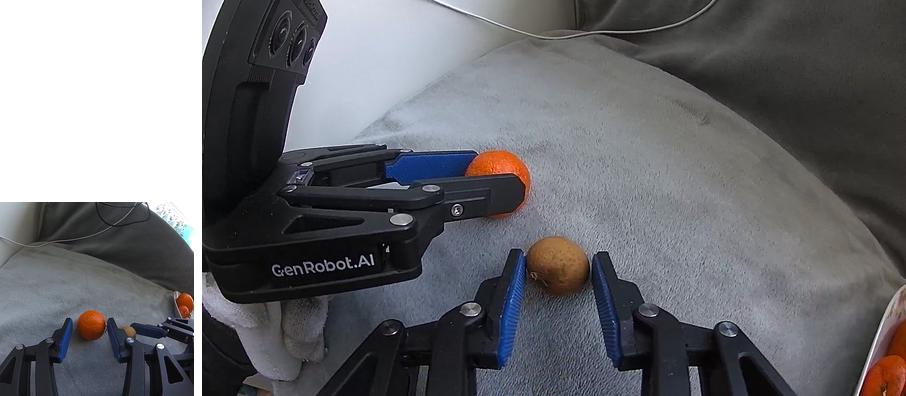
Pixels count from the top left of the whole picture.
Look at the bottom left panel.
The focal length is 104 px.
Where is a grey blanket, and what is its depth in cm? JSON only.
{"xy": [41, 291], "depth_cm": 14.3}
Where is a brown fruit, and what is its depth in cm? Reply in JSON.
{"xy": [131, 331], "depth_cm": 12.8}
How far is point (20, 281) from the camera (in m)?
0.14
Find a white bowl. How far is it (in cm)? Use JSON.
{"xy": [176, 306], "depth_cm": 20.5}
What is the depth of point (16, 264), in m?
0.15
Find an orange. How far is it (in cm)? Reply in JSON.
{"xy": [91, 325], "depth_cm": 10.8}
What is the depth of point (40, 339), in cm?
10.3
